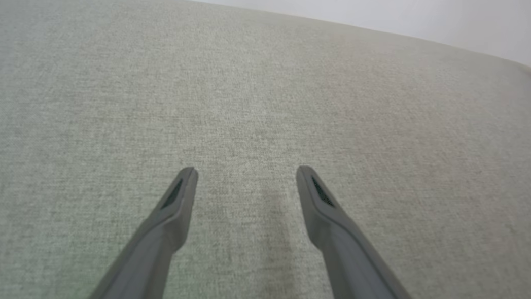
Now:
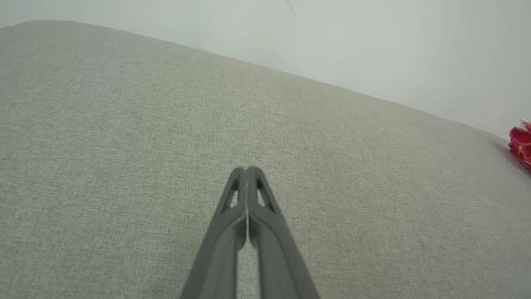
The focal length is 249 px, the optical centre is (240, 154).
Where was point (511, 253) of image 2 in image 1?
out of view
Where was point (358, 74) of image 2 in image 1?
[361, 8]
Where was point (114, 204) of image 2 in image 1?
[45, 270]
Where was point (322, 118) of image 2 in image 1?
[343, 66]
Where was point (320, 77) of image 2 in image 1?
[316, 18]
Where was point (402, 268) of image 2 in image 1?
[499, 273]
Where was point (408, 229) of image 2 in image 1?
[491, 210]
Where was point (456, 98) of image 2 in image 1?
[471, 24]
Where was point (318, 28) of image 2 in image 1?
out of view
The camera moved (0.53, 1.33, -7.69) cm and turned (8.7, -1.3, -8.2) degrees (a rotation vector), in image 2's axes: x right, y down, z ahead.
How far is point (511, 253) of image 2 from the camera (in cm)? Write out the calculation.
Match in image 1: out of view, so can't triangulate
Depth by eye ≈ 22.8 cm
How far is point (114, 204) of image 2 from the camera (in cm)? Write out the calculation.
Match in image 1: (45, 270)
Lens distortion: too large to triangulate
Depth by eye ≈ 16.2 cm
